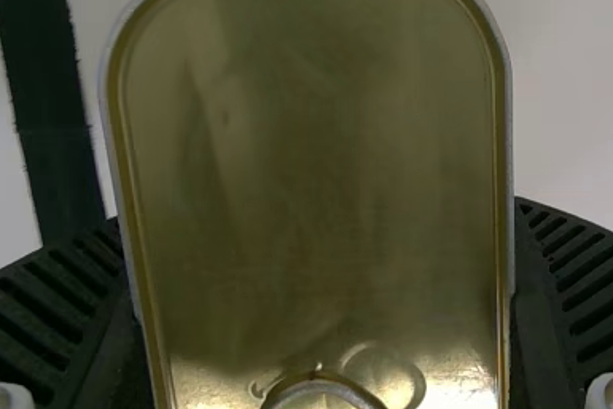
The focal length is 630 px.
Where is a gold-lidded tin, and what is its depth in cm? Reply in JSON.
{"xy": [304, 110], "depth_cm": 8.3}
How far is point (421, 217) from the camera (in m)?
0.086
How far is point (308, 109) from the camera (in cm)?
8.3
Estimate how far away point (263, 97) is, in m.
0.082
